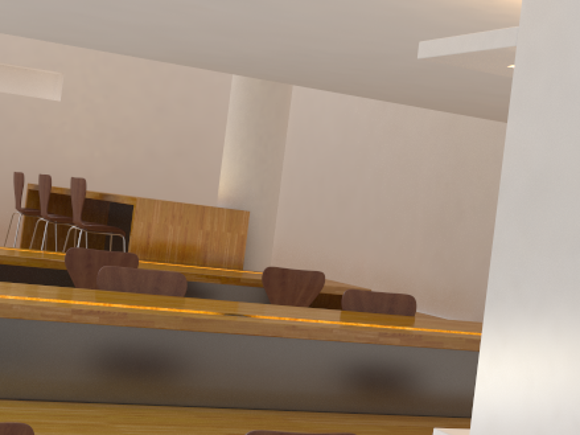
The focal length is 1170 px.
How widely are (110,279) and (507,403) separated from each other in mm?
4100

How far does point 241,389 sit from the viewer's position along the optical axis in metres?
4.18

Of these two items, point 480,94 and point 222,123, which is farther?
point 222,123

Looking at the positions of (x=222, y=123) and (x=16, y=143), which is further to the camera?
(x=222, y=123)

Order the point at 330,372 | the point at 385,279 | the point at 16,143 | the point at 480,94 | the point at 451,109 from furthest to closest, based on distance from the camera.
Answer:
1. the point at 16,143
2. the point at 385,279
3. the point at 330,372
4. the point at 451,109
5. the point at 480,94

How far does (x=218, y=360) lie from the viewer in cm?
414

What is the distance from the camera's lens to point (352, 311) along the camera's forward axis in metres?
5.30

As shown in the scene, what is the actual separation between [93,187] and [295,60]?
9253mm

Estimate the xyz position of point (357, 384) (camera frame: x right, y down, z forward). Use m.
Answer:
(0.25, 0.62, 4.37)

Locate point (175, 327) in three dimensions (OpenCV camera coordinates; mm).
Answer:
(-394, 377, 4053)

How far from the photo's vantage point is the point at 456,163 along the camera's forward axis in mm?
8684

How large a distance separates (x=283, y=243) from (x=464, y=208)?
3.14 m

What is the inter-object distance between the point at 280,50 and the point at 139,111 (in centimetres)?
943

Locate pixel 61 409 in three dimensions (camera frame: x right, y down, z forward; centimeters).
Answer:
(-73, 61, 378)

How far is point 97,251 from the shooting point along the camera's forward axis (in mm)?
6069

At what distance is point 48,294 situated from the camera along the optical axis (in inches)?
169

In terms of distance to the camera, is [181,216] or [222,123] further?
[222,123]

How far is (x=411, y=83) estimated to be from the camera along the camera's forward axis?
75.2 inches

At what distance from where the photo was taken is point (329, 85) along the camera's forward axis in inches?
81.9

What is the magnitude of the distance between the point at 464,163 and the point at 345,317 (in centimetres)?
401

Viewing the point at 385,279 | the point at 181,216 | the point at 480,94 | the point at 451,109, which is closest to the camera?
the point at 480,94

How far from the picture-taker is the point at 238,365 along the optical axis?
13.7 feet

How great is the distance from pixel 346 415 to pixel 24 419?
126 cm
